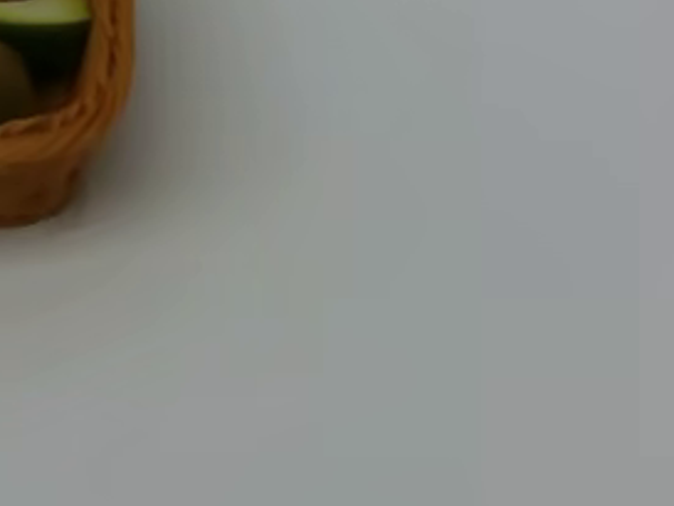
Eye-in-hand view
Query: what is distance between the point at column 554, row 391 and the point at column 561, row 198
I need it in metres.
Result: roughly 0.097 metres
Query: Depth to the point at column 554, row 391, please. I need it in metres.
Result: roughly 0.524 metres
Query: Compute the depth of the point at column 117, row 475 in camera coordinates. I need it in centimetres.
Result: roughly 50.4 centimetres
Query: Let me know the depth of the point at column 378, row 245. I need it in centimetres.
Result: roughly 57.7 centimetres
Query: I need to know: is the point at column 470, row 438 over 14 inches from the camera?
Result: yes
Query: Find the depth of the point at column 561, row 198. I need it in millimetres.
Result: roughly 592 millimetres
